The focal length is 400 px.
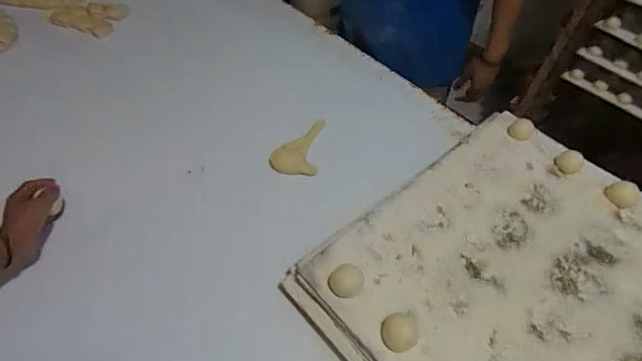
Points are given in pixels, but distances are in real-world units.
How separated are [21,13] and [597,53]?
5.846ft

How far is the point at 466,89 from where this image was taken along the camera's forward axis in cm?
108.3

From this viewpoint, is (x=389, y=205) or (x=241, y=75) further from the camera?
(x=241, y=75)

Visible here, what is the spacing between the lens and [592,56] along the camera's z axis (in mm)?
1385

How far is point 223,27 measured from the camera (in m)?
1.249

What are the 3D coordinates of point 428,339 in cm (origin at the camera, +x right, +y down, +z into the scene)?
(14.4, 21.3, 53.2)

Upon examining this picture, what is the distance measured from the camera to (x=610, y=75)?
1.378m

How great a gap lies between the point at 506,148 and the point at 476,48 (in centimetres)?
39.4

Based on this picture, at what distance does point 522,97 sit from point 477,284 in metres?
1.340

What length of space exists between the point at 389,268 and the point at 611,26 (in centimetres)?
126.3

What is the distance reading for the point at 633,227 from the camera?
0.678 meters

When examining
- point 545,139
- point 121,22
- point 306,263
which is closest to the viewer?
point 306,263

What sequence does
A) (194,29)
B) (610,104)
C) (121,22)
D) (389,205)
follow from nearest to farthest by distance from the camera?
(389,205)
(121,22)
(194,29)
(610,104)

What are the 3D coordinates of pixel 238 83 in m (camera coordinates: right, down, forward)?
(-0.268, -0.315, 1.290)

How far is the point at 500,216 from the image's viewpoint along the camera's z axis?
0.671 metres

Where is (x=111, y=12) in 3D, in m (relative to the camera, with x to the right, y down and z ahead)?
(-0.596, -0.479, 1.132)

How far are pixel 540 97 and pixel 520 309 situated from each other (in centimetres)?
130.4

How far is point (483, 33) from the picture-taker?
1.072m

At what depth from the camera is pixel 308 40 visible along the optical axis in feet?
3.886

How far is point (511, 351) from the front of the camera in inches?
20.88

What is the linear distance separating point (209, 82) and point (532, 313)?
1103 millimetres

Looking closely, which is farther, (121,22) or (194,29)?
(194,29)

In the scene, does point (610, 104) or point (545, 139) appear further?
point (610, 104)
